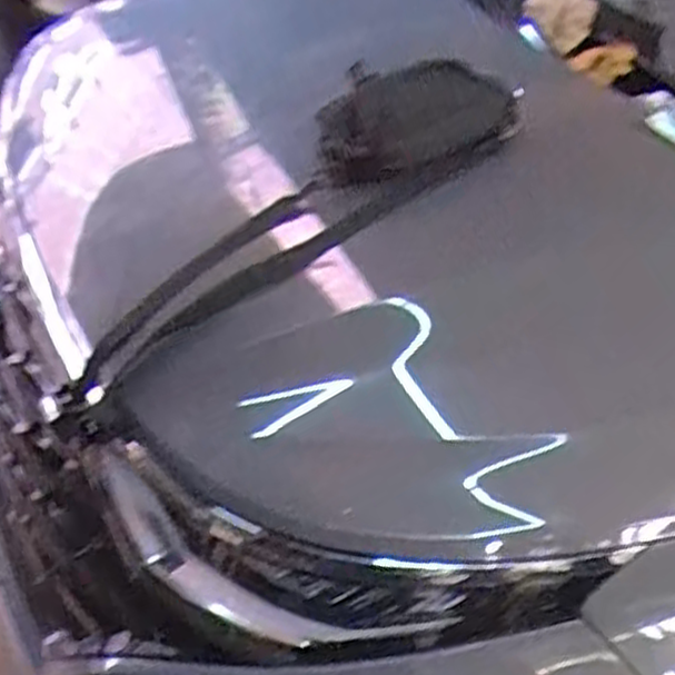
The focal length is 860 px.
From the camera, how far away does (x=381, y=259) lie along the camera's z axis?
1036 mm

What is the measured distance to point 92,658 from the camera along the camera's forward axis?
0.912 m

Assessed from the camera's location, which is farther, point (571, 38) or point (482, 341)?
point (571, 38)

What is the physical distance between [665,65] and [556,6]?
0.782 feet

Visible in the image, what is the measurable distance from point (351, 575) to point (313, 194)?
0.440 metres

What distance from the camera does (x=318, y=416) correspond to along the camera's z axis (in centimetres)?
93.3

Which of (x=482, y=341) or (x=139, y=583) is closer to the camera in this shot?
(x=139, y=583)

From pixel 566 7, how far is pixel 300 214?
23.99 inches

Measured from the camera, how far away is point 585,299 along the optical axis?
112.2cm

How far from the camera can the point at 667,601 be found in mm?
744

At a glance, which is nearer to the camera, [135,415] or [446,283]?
[135,415]

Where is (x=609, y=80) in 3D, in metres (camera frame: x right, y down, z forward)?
(0.363, -0.343, 1.183)

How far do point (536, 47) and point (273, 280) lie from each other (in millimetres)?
715

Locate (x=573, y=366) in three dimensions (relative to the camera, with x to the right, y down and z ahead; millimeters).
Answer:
(312, 39, 1158)

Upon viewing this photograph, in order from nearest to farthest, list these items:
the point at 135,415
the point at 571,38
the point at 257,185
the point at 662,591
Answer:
the point at 662,591 < the point at 135,415 < the point at 571,38 < the point at 257,185

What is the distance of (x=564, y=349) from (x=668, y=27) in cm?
49.1

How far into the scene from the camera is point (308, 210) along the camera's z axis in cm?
102.6

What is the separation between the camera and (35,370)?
1095 millimetres

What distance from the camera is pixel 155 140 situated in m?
2.182

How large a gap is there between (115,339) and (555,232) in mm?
548

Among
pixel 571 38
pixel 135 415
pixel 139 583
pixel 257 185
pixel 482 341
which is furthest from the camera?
pixel 257 185

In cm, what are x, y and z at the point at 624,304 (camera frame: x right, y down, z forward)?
(36.8, -4.2, 112.9)

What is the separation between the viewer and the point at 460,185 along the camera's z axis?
3.396 ft
